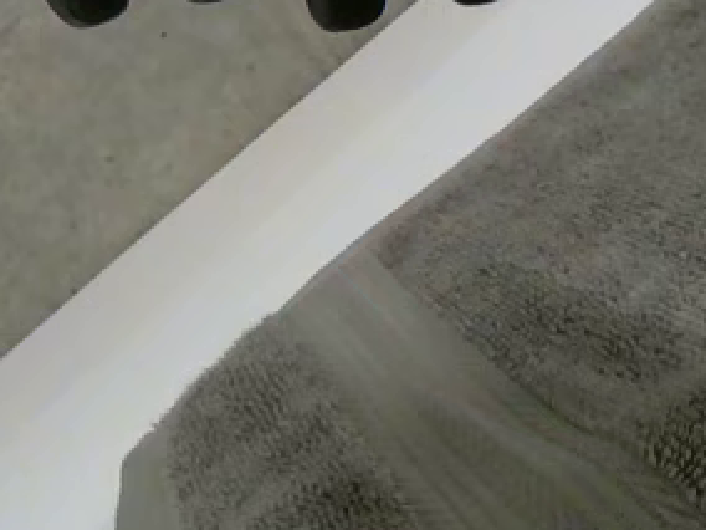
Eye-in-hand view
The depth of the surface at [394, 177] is 443 millimetres.
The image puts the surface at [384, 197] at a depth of 430 millimetres.
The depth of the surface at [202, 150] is 668 millimetres.
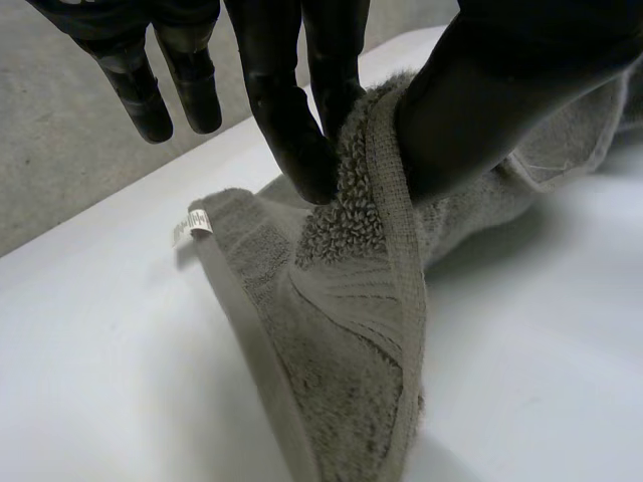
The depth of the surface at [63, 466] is 230 millimetres.
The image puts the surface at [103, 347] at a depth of 311 millimetres.
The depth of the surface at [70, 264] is 471 millimetres.
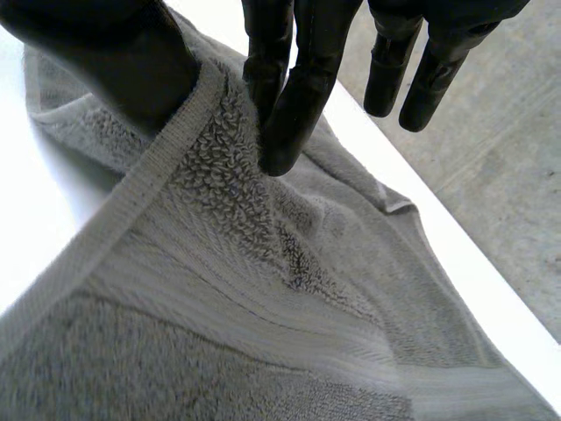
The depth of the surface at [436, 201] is 626 millimetres.
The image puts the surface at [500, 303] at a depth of 475 millimetres.
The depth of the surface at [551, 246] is 511 millimetres.
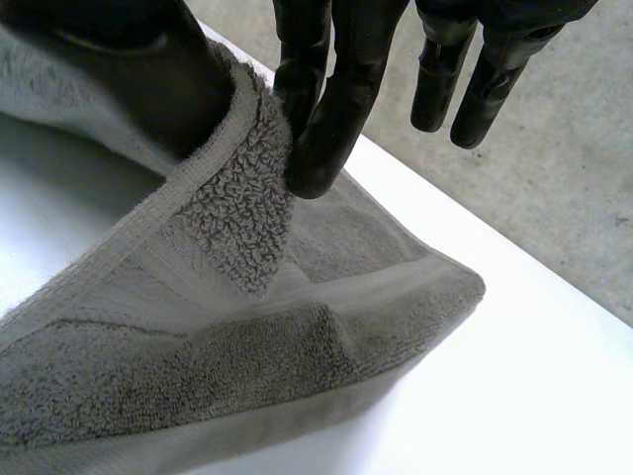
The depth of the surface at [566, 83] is 512 millimetres.
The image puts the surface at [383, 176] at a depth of 569 millimetres.
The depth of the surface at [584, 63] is 496 millimetres.
